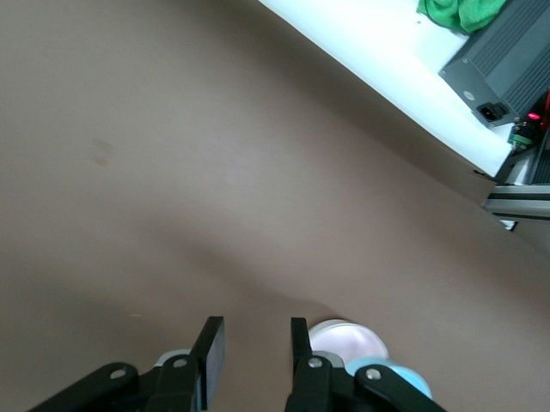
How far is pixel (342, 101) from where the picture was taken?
457 millimeters

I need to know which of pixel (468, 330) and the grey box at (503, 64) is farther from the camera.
pixel (468, 330)

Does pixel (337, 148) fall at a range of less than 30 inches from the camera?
yes

